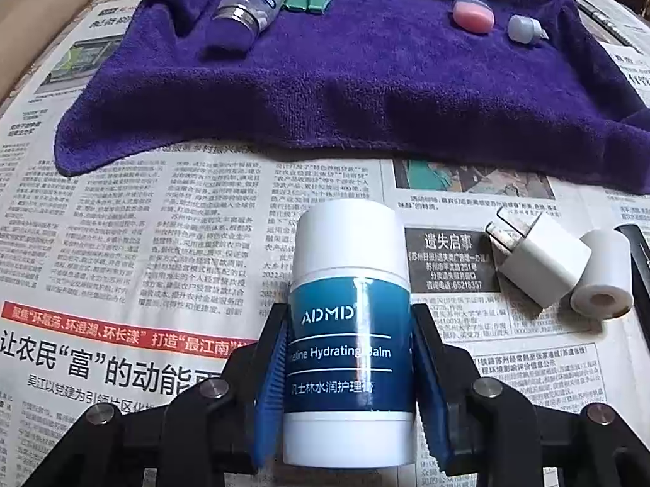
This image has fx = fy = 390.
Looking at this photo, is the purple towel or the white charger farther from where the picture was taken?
purple towel
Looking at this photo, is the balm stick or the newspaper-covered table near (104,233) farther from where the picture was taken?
newspaper-covered table
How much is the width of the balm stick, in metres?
0.032
